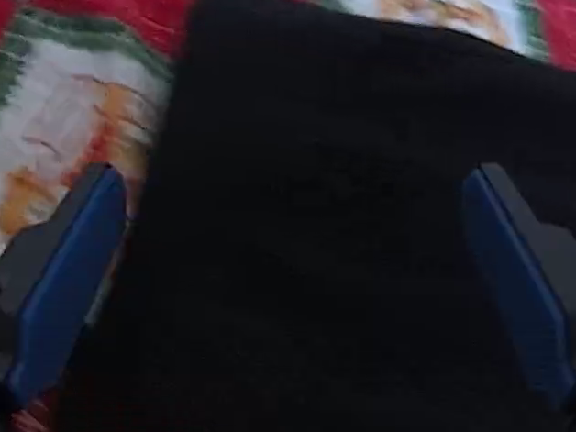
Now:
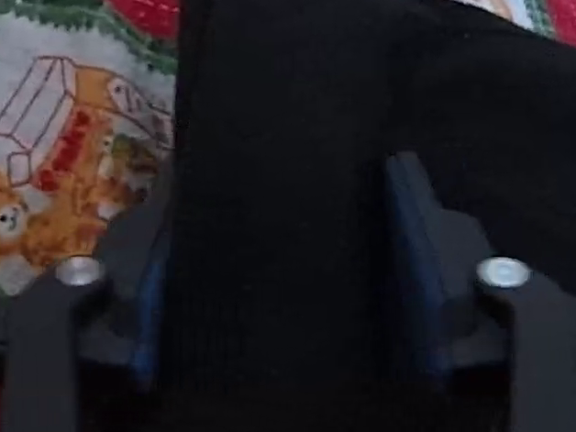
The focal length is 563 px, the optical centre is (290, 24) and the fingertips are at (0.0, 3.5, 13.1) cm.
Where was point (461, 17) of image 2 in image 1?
[452, 45]
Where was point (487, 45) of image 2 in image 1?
[478, 70]
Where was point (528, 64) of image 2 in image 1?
[520, 87]
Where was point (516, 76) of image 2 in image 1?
[507, 98]
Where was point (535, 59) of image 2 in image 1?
[527, 82]
